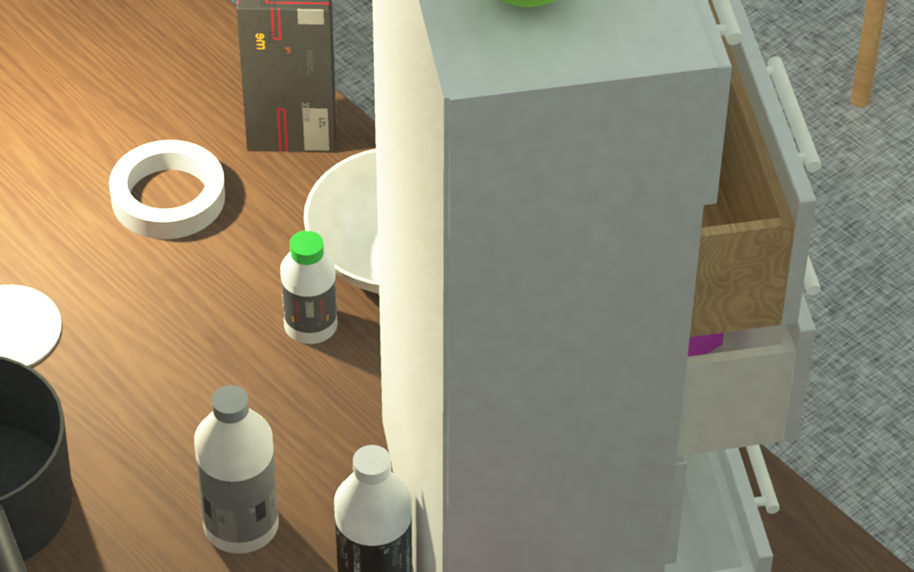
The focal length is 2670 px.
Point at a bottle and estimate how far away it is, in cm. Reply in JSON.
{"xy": [373, 517], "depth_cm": 213.3}
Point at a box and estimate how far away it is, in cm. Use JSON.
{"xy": [288, 74], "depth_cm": 252.3}
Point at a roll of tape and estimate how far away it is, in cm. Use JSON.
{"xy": [168, 218], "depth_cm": 250.6}
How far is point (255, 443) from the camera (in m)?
2.192
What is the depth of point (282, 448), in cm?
235.2
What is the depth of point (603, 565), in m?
2.066
